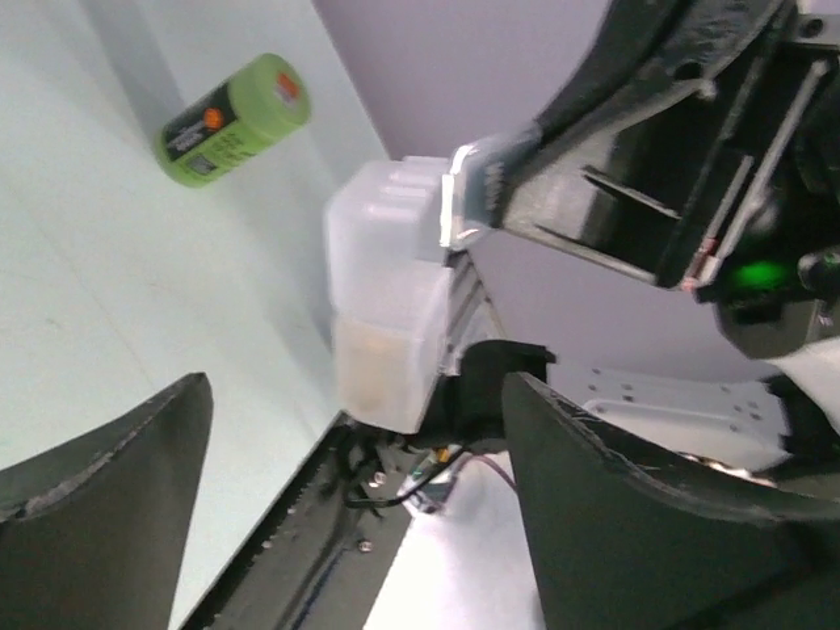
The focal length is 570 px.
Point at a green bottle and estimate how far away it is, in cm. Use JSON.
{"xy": [256, 108], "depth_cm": 34.6}
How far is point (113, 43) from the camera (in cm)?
39.2
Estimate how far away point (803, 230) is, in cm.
25.7
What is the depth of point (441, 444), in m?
0.506
